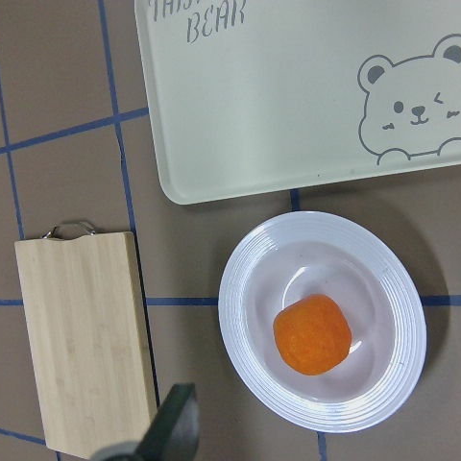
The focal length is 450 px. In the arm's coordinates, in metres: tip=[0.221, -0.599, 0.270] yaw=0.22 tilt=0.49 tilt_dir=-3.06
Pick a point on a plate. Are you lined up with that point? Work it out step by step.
Plate: at (302, 254)
Where the gripper would land: (456, 277)
Error right in the picture ~ -0.146 m
Error up in the picture ~ 0.021 m
Picture right, in the arm's axes = (cos(yaw), sin(yaw)) = (cos(0.22), sin(0.22)) = (0.976, 0.218)
Picture up, in the arm's axes = (-sin(yaw), cos(yaw)) = (-0.218, 0.976)
Move = error right * picture right + error up * picture up = -0.146 * (0.976, 0.218) + 0.021 * (-0.218, 0.976) = (-0.147, -0.011) m
Target = tip + move = (0.221, -0.599) + (-0.147, -0.011) = (0.074, -0.610) m
Distance to move = sqrt((-0.147)**2 + (-0.011)**2) = 0.147 m
Lined up (within 0.02 m)? 0.147 >= 0.02, so no
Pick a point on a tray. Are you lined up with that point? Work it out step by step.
Tray: at (274, 95)
Where the gripper would land: (456, 277)
Error right in the picture ~ -0.177 m
Error up in the picture ~ 0.187 m
Picture right, in the arm's axes = (cos(yaw), sin(yaw)) = (cos(0.22), sin(0.22)) = (0.976, 0.218)
Picture up, in the arm's axes = (-sin(yaw), cos(yaw)) = (-0.218, 0.976)
Move = error right * picture right + error up * picture up = -0.177 * (0.976, 0.218) + 0.187 * (-0.218, 0.976) = (-0.214, 0.144) m
Target = tip + move = (0.221, -0.599) + (-0.214, 0.144) = (0.007, -0.455) m
Distance to move = sqrt((-0.214)**2 + 0.144**2) = 0.258 m
Lined up (within 0.02 m)? 0.258 >= 0.02, so no
